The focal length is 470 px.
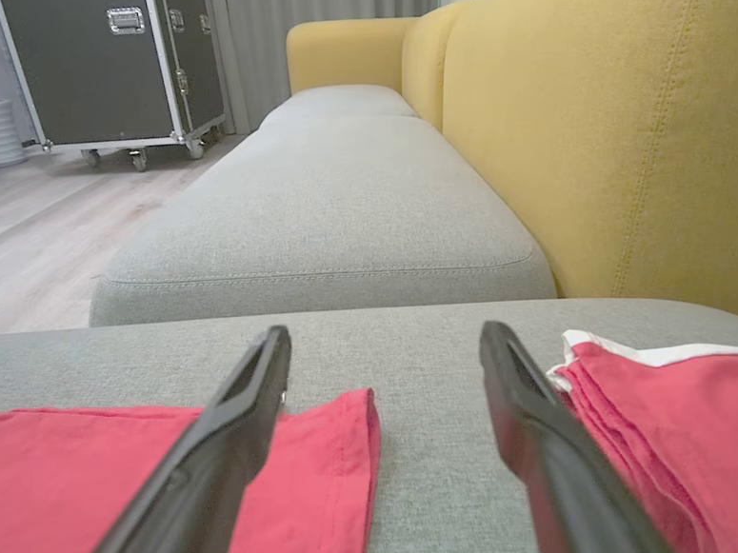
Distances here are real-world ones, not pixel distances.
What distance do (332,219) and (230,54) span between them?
3194mm

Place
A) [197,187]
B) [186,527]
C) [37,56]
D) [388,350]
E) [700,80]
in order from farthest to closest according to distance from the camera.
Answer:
[37,56], [197,187], [700,80], [388,350], [186,527]

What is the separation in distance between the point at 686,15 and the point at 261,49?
3.353m

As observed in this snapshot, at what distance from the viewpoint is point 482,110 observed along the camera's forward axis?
3.201 feet

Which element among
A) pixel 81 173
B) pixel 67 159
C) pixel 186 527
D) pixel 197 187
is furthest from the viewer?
pixel 67 159

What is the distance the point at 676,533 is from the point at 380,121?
4.246 ft

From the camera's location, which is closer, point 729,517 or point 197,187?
point 729,517

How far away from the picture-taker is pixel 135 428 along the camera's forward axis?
233 millimetres

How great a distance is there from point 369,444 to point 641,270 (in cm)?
40.9

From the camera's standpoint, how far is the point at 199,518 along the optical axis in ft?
0.211

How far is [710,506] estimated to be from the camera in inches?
5.70

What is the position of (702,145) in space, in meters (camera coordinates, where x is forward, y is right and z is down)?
(0.422, 0.304, -0.120)

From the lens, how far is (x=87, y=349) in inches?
12.92

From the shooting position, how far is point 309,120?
135.6 centimetres

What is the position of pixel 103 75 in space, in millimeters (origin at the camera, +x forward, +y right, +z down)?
(2290, -1270, -961)

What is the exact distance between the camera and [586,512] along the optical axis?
0.202ft

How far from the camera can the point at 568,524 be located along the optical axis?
0.202ft

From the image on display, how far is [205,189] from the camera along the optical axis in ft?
2.517

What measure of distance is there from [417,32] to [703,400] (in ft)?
6.719

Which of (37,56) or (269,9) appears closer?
(37,56)

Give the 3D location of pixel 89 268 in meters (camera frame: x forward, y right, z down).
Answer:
(1.396, -0.827, -0.022)

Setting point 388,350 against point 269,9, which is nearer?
point 388,350

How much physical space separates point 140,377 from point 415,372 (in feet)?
0.551
